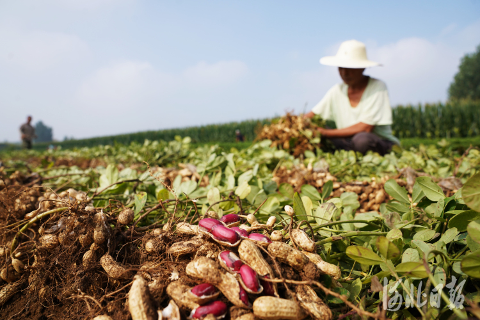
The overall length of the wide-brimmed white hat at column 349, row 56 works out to 0.39 m.
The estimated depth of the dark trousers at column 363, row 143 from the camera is 1.93 m.
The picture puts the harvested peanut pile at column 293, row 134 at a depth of 2.00 m.
